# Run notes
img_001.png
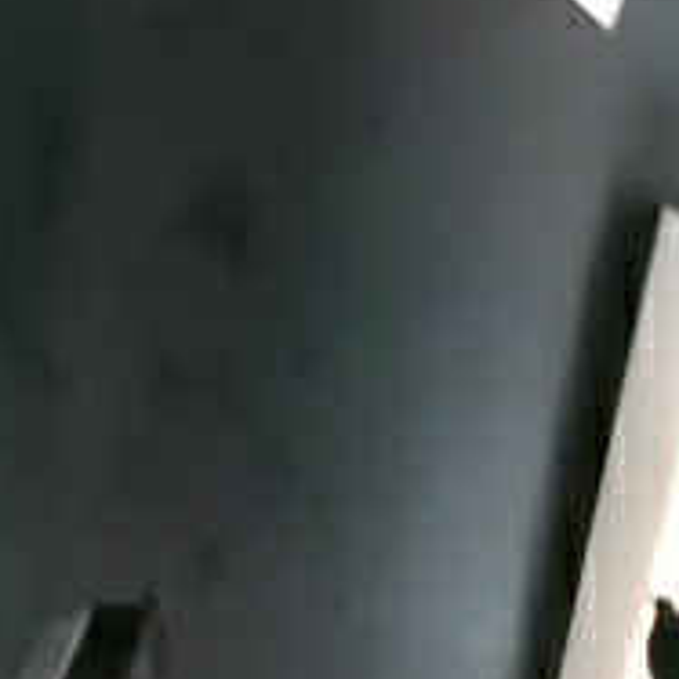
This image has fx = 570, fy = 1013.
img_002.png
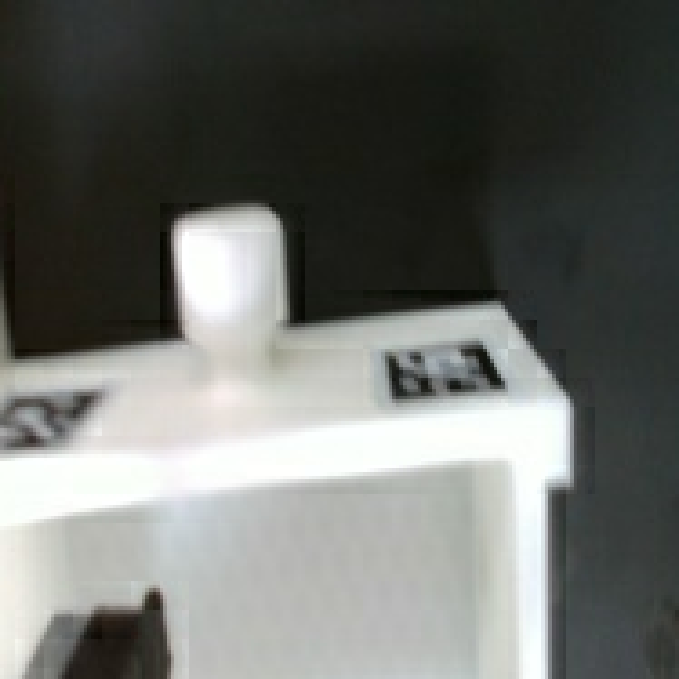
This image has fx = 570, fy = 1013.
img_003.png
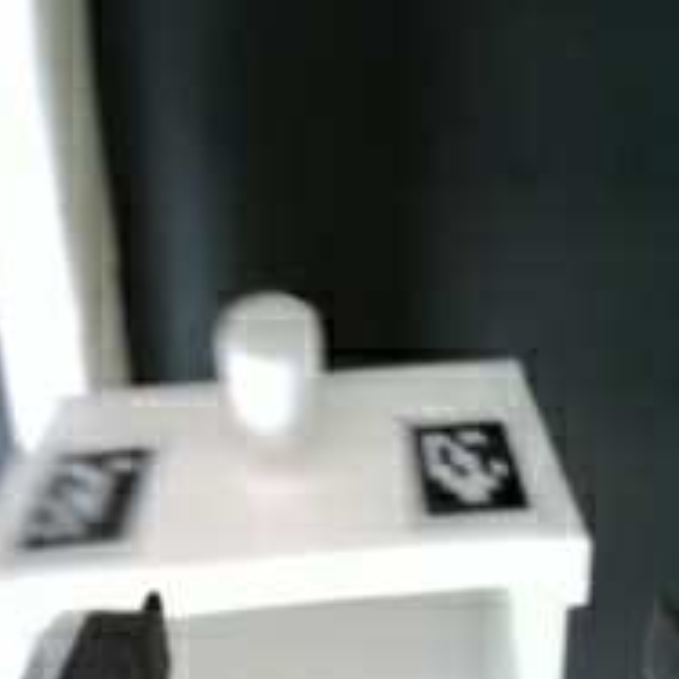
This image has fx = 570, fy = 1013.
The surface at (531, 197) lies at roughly 16.9 cm from the camera.
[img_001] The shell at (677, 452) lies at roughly 15.1 cm from the camera.
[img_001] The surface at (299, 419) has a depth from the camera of 17.3 cm.
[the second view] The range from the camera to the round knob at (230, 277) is 10.2 cm.
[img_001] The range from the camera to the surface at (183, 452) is 17.2 cm.
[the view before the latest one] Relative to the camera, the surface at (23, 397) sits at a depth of 12.0 cm.
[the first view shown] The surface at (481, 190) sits 16.2 cm from the camera.
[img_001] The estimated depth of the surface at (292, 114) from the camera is 15.4 cm.
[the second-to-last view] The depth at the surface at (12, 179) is 13.2 cm.
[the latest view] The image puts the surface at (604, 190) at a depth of 16.8 cm.
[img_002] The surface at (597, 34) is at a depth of 12.3 cm.
